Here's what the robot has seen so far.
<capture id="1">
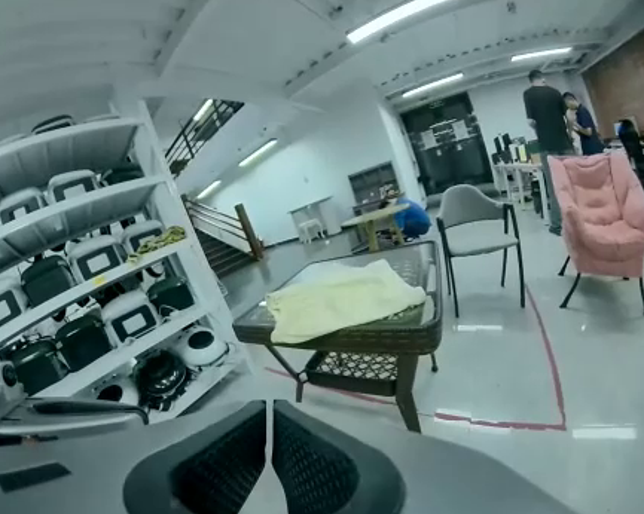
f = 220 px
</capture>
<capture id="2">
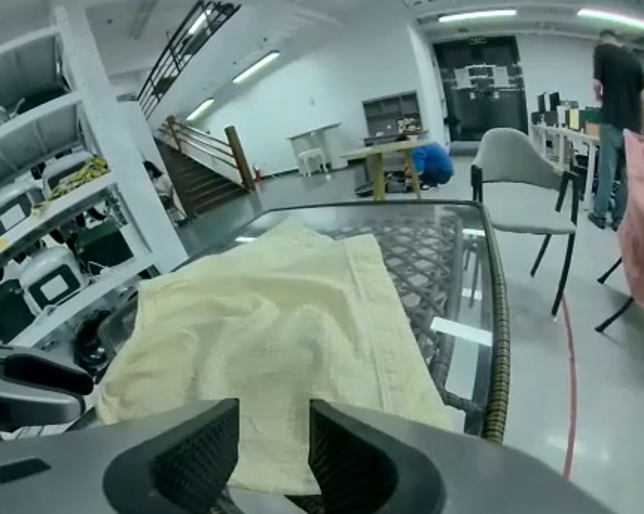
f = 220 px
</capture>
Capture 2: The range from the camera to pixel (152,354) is 0.2 metres.
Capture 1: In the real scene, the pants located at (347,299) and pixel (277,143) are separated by 5.2 metres, point to point.
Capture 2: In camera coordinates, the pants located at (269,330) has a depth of 0.2 metres.
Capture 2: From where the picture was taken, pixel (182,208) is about 3.1 metres away.
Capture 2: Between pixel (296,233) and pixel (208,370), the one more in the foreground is pixel (208,370).
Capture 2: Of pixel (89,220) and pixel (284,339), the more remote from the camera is pixel (89,220).
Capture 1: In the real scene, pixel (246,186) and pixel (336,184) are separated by 2.4 metres, point to point.
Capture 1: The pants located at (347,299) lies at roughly 0.6 metres from the camera.
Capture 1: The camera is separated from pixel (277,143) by 5.0 metres.
